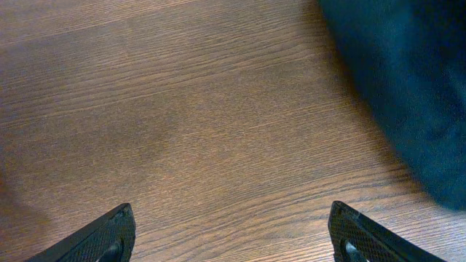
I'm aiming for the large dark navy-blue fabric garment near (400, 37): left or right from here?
right
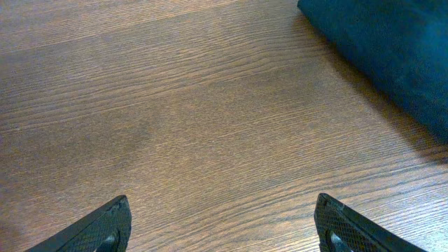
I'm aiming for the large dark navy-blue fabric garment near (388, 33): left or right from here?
right
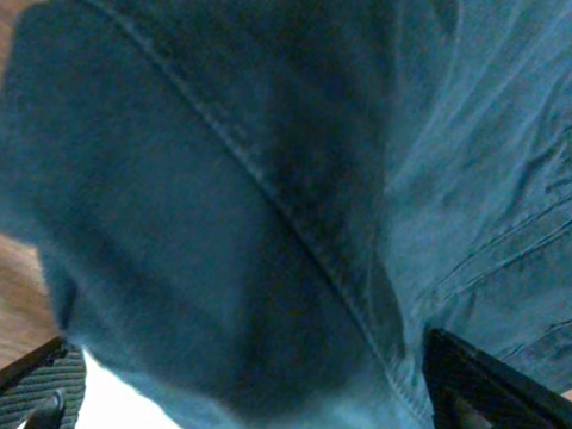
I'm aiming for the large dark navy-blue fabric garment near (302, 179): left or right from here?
right
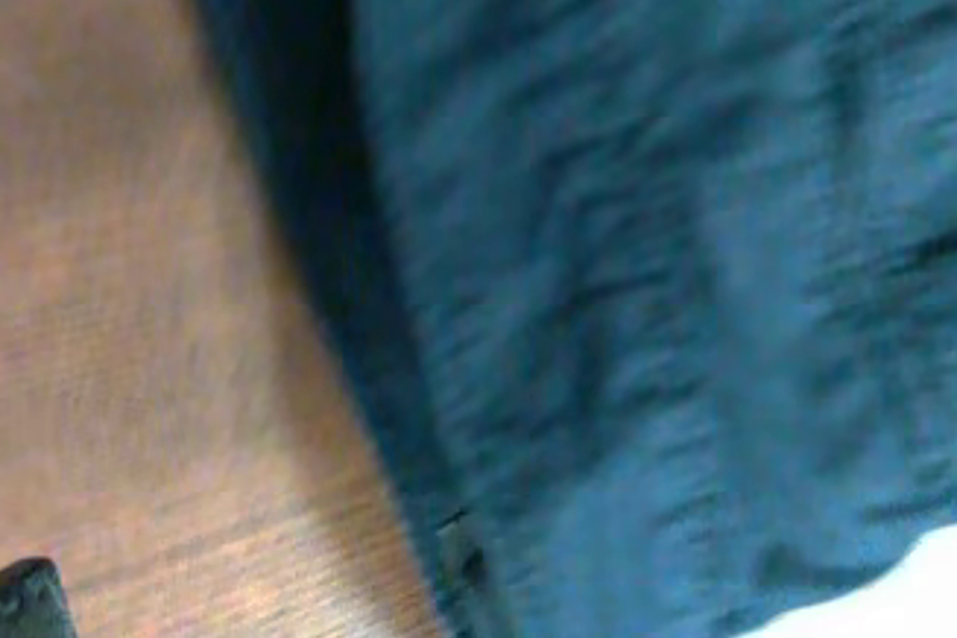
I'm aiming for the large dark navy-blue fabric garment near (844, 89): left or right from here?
right
